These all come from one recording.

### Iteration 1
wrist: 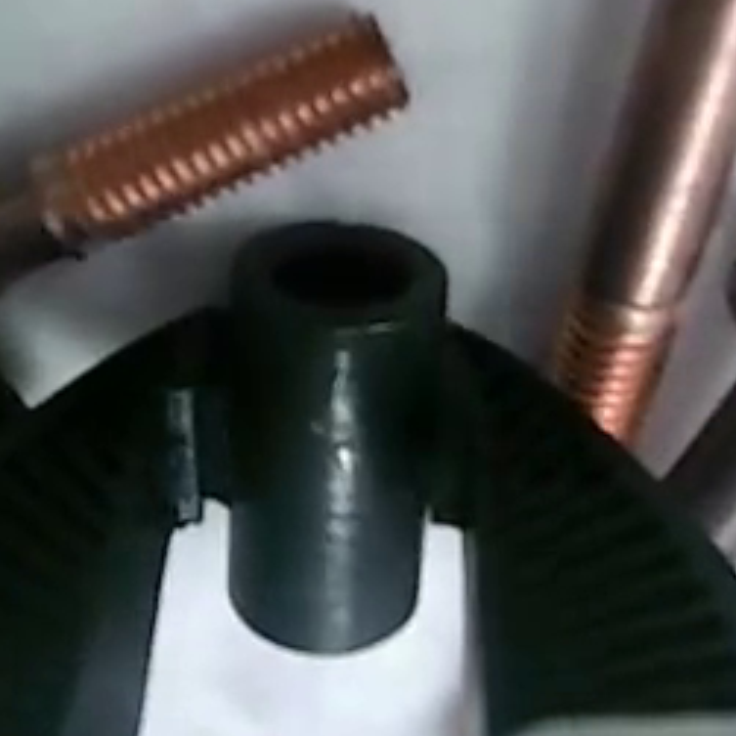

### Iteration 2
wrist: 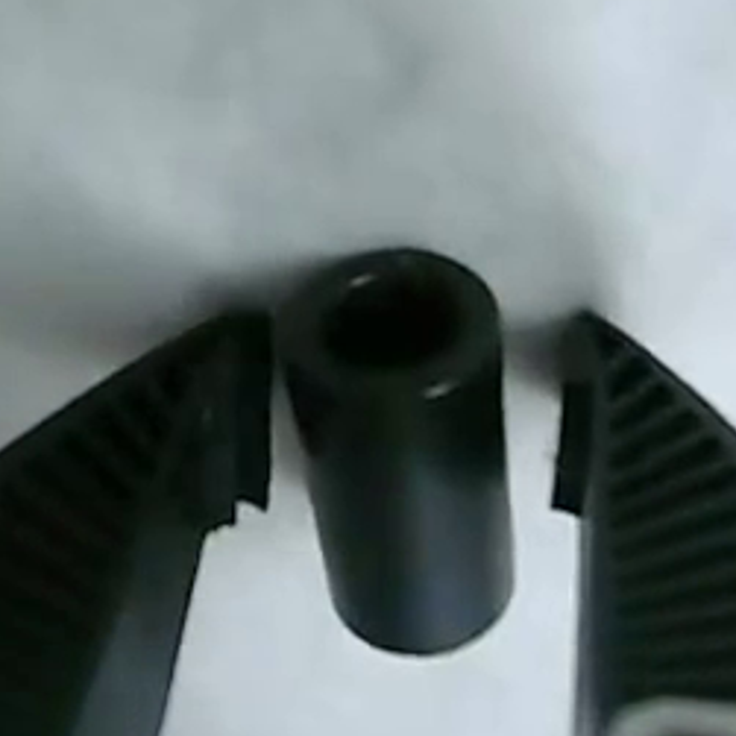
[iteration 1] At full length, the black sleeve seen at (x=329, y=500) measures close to 4 centimeters.
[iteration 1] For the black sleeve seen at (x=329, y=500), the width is 2 centimeters.
